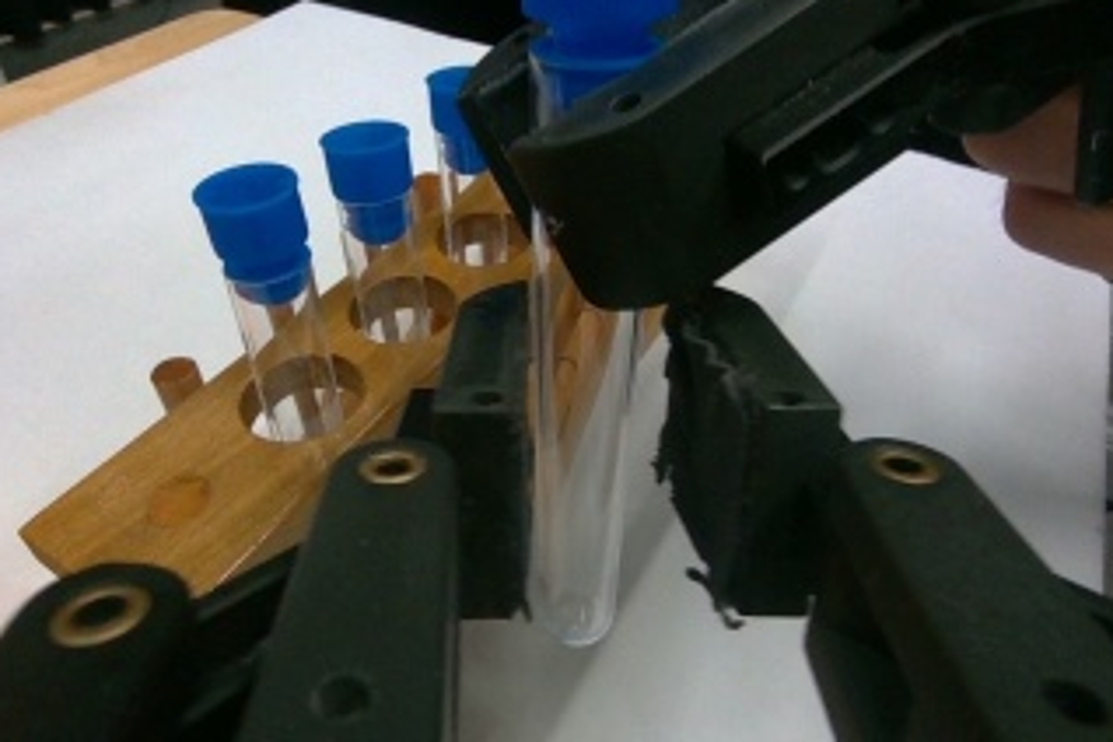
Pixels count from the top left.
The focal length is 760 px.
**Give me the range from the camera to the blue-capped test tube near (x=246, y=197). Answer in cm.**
Approx. 11.8 centimetres.

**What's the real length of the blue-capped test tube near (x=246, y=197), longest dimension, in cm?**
Approx. 4.8 centimetres.

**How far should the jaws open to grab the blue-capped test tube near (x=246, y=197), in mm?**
Approx. 14 millimetres.

